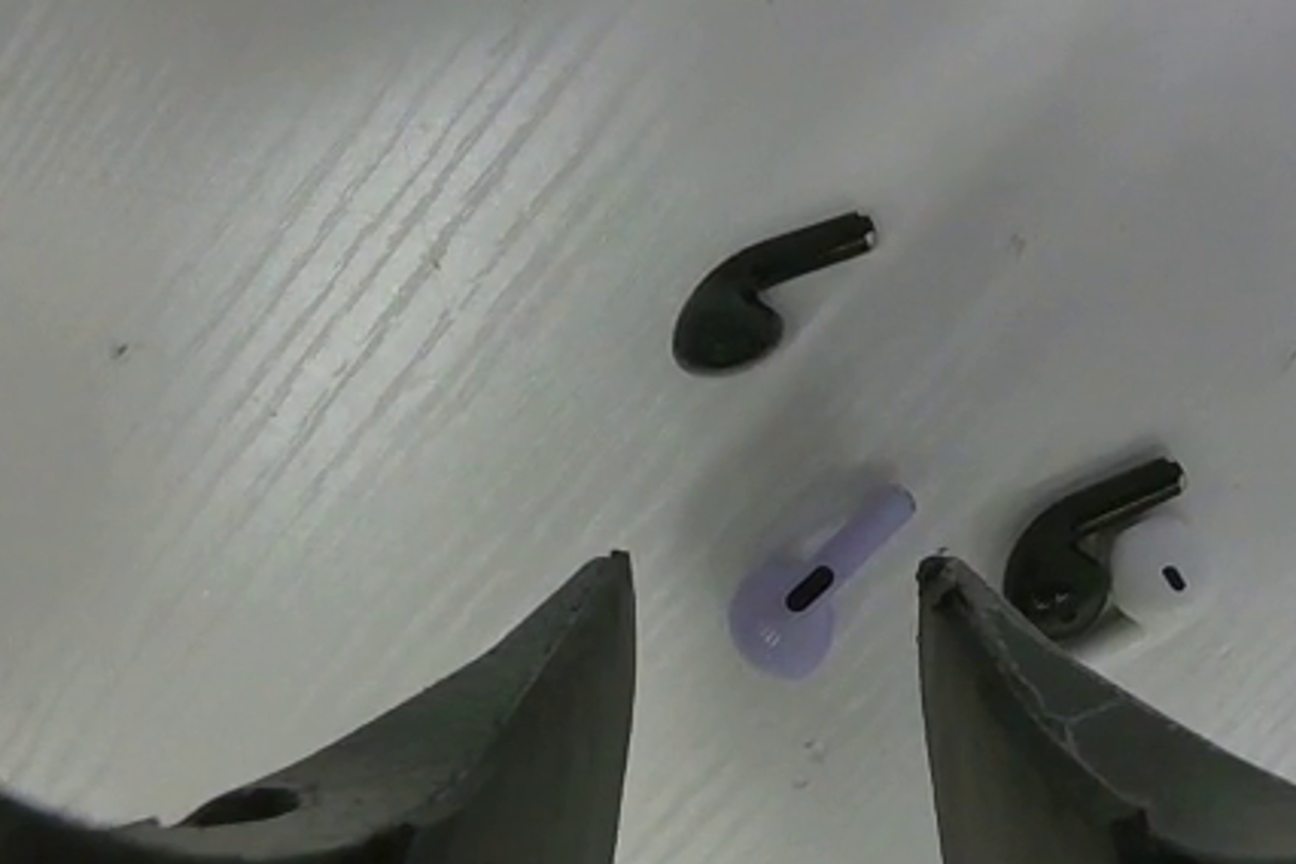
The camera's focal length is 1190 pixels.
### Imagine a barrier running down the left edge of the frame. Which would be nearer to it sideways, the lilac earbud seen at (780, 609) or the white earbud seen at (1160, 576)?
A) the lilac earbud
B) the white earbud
A

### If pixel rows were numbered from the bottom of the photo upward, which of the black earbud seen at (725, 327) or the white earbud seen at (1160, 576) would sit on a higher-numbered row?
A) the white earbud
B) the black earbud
B

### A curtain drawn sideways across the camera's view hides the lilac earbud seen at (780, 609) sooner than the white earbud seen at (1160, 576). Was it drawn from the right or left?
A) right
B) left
B

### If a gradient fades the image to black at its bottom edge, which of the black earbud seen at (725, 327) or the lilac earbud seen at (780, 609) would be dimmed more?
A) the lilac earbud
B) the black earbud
A

